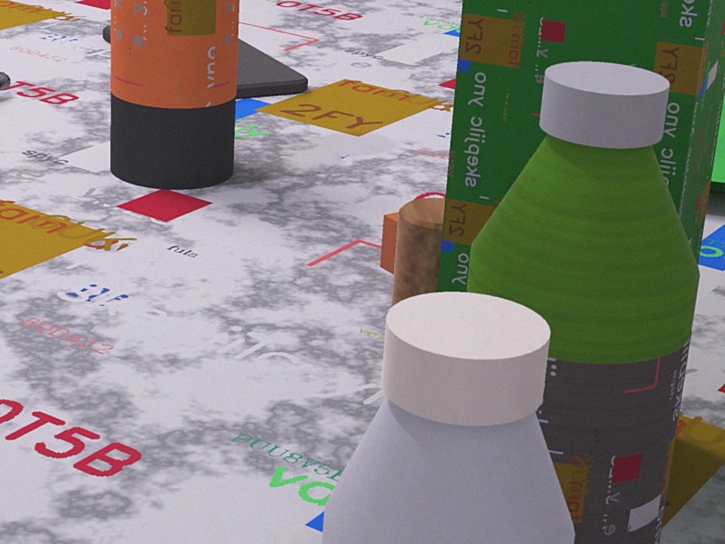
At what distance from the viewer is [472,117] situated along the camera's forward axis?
0.467m

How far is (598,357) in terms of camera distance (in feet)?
1.248

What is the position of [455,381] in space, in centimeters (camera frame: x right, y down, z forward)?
(1.6, 1.9, 27.9)

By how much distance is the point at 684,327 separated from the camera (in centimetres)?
39.1

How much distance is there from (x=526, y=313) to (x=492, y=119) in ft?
0.578

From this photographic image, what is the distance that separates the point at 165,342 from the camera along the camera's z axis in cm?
59.5

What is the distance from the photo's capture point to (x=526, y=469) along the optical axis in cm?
28.9

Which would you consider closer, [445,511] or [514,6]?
[445,511]

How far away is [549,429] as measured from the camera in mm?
389

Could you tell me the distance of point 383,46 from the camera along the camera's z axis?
1038 millimetres

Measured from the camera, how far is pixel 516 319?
0.965ft

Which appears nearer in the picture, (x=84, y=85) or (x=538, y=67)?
(x=538, y=67)

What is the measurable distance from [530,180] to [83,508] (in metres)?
0.182

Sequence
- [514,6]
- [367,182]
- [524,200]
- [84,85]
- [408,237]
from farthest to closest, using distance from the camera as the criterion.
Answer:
[84,85] > [367,182] > [408,237] > [514,6] > [524,200]

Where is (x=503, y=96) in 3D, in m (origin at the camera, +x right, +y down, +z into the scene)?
(0.041, -0.051, 0.461)

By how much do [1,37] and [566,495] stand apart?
69.3cm

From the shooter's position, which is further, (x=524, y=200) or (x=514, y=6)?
(x=514, y=6)

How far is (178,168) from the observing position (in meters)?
0.750

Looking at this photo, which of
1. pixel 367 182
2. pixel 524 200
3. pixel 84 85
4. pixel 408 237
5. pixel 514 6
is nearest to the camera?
pixel 524 200

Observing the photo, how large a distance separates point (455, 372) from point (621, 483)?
0.132 m

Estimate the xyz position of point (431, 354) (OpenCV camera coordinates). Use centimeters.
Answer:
(1.2, 1.4, 27.8)

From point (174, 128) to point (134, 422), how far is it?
23.8 centimetres

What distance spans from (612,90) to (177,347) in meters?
0.262
